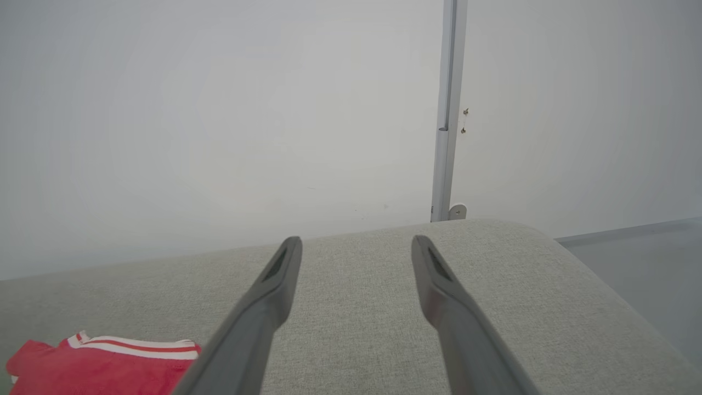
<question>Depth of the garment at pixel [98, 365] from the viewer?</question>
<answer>roughly 207 mm</answer>
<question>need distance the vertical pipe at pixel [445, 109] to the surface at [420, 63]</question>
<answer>roughly 120 mm</answer>
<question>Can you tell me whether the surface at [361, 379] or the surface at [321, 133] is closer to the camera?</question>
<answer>the surface at [361, 379]</answer>
